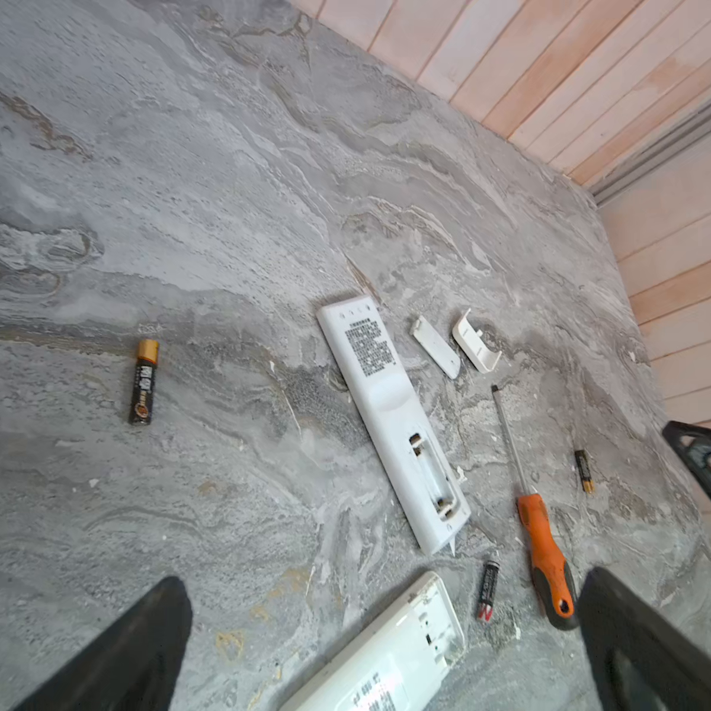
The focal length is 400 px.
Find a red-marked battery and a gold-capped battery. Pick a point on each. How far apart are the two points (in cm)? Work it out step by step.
Red-marked battery: pixel (486, 589), depth ≈ 30.8 cm
Gold-capped battery: pixel (144, 383), depth ≈ 20.9 cm
Gap in the image plane ≈ 25.6 cm
Depth gap = 30.8 − 20.9 = 9.9 cm
Total distance = √(gap in the image plane² + depth gap²) = √(25.6² + 9.9²) = 27.4 cm
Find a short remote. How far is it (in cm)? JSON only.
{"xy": [397, 652], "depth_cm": 23.8}
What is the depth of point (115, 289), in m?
0.22
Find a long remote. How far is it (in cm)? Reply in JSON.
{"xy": [382, 400], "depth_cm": 28.6}
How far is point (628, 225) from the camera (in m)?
0.78
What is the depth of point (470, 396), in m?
0.37
